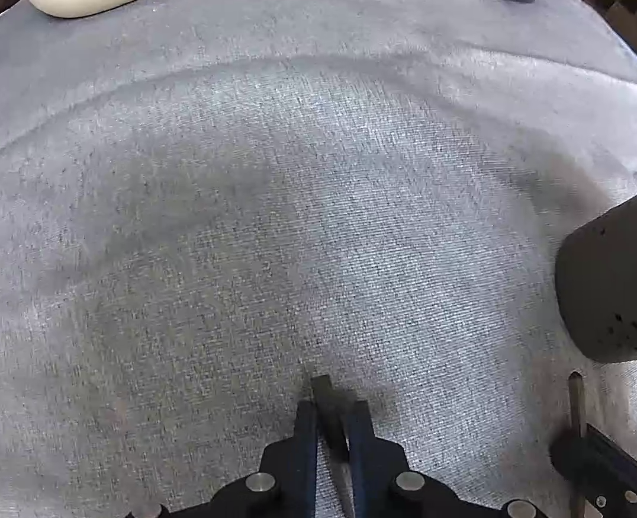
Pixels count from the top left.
Query: closest to cam between the point at [504, 488] and the point at [618, 472]?
Result: From the camera's viewpoint, the closer of the point at [504, 488] and the point at [618, 472] is the point at [618, 472].
Query: Depth estimate for the point at [250, 419], please.
Result: The distance between the lens and the point at [250, 419] is 113mm.
Query: Would you say the point at [185, 410] or the point at [286, 158] is farther from the camera?
Result: Comparing how far the point at [185, 410] and the point at [286, 158] are from the camera, the farther is the point at [286, 158].
Query: How far off is the point at [473, 378] from whoever took this picture?
Result: The camera depth at the point at [473, 378] is 127mm.
Query: How far away does the point at [515, 363] sit from the point where this was shot?
Result: The camera sees the point at [515, 363] at a depth of 131mm.
Query: Determine the distance from the point at [286, 158] to the point at [504, 488].
Result: Measured point to point, the point at [286, 158] and the point at [504, 488] are 164mm apart.
